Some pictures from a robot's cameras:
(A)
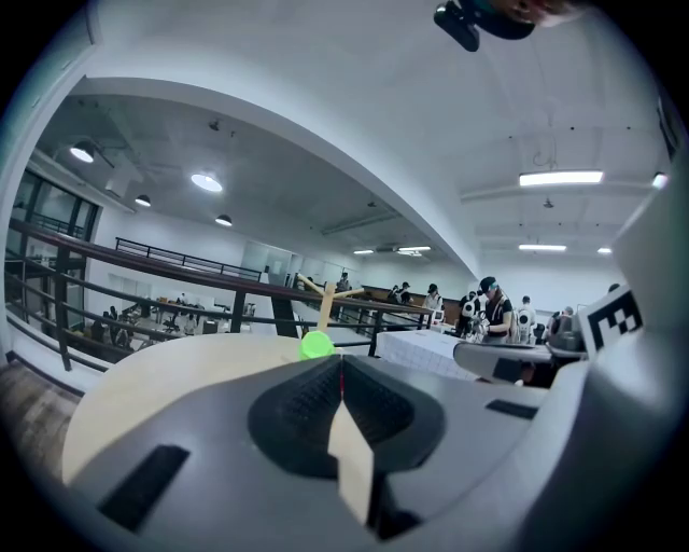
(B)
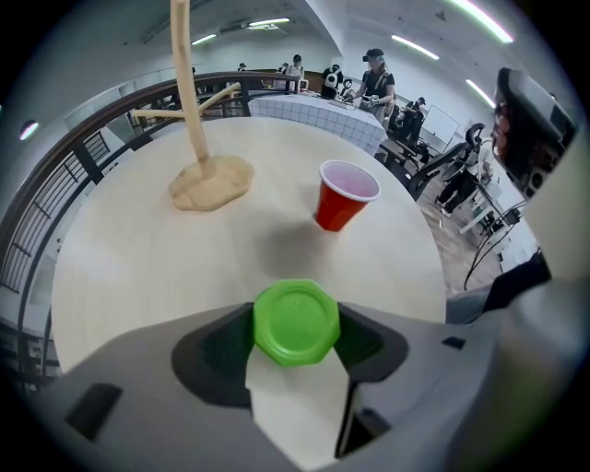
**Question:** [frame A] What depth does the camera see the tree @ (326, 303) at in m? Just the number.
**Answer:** 0.34

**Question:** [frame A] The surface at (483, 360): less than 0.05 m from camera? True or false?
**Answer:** False

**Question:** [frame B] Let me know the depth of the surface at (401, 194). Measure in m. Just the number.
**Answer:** 0.28

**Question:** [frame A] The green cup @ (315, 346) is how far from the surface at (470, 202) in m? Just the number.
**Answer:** 4.22

